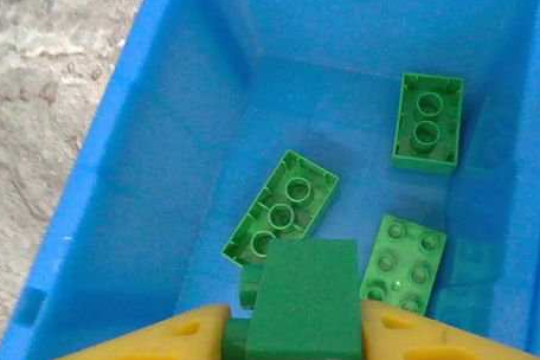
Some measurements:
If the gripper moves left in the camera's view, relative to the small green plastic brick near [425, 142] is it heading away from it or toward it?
Away from it.
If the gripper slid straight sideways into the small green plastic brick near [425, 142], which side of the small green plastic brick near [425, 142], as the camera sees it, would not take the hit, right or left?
Right.
